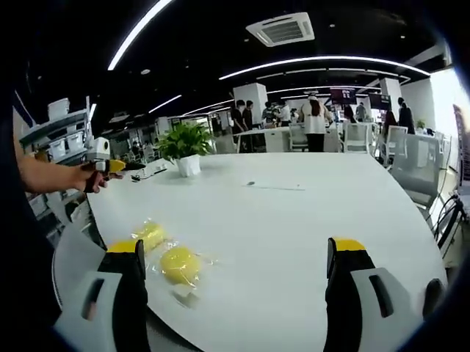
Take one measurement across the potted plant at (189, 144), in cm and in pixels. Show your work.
True span ≈ 26.5 cm
Edges: (175, 160), (205, 128)
Span in pixels = √((205 - 175)² + (160 - 128)²) = 44 px
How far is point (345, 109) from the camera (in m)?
2.100
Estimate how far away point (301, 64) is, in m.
3.644
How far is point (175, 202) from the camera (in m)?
0.616
